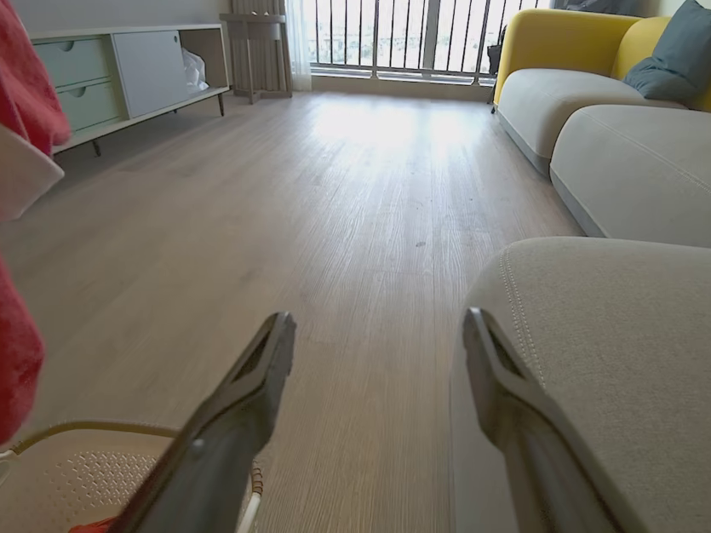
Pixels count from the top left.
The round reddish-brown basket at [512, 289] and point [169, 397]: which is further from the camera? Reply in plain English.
I'd need a view that shows the round reddish-brown basket, and this one doesn't.
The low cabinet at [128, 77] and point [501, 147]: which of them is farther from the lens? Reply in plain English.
Point [501, 147] is further.
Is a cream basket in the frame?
yep
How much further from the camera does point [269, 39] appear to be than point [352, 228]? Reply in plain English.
About 5.1ft further away.
